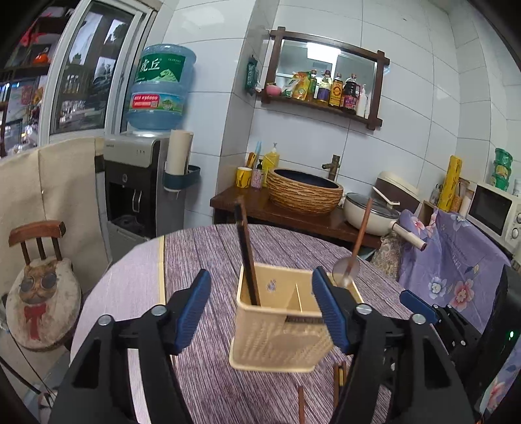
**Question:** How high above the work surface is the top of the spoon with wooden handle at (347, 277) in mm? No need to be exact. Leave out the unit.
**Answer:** 238

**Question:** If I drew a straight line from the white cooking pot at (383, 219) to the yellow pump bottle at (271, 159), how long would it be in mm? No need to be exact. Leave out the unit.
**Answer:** 694

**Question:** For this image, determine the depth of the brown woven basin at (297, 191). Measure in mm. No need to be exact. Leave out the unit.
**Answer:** 805

